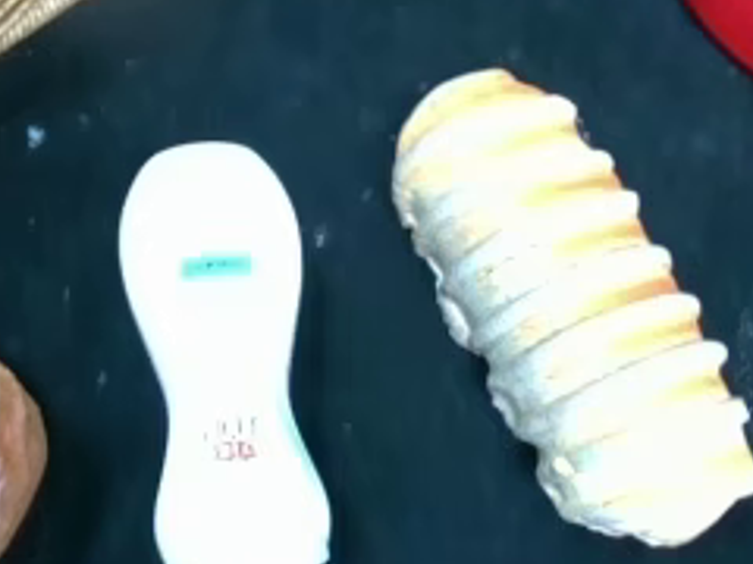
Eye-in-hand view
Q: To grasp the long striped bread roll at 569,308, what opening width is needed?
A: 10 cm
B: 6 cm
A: B: 6 cm
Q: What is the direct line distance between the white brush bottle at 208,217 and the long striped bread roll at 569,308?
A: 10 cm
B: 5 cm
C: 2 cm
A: A: 10 cm
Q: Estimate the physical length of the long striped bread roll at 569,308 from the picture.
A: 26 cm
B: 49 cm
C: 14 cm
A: C: 14 cm
